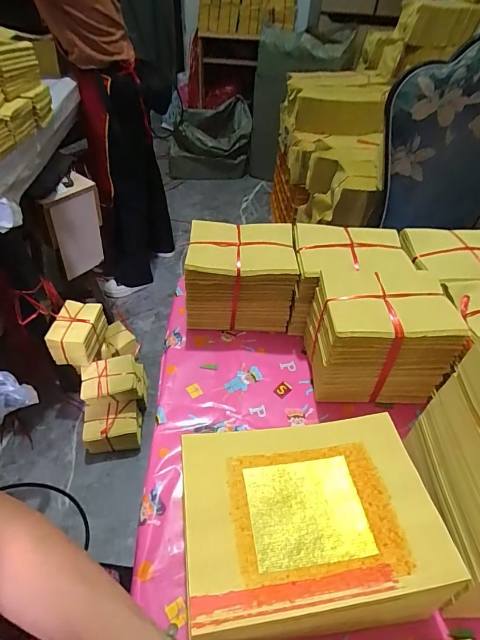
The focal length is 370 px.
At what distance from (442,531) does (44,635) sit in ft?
1.104

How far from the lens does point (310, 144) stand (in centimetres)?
157.2

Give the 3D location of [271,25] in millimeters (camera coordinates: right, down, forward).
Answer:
(168, -1587, 2007)

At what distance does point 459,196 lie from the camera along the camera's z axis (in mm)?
1146

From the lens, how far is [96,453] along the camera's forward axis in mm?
1208

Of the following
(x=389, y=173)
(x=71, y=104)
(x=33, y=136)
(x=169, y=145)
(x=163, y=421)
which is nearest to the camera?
(x=163, y=421)

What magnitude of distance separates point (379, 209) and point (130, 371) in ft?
3.244

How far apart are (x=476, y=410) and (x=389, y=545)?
14.4 centimetres

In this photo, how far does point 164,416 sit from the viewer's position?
494 mm

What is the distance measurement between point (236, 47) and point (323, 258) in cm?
217.6

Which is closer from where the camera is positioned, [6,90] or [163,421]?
[163,421]

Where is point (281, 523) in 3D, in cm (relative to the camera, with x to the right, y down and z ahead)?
(3.8, 18.6, 34.1)

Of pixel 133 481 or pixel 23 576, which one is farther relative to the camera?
pixel 133 481

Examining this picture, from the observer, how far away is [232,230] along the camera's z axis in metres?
0.578

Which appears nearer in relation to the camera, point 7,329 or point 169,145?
point 7,329

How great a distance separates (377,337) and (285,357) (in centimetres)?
17.3

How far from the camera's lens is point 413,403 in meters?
0.521

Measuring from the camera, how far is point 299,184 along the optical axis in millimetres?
1643

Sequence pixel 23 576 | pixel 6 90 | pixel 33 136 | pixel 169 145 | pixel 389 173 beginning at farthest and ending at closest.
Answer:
pixel 169 145
pixel 389 173
pixel 33 136
pixel 6 90
pixel 23 576

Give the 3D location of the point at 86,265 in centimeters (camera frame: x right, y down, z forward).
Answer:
(-53.6, -19.1, 130.2)

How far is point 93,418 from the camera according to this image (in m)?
1.173

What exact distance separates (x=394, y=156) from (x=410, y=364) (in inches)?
33.29

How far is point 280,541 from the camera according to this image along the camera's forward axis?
1.081 ft
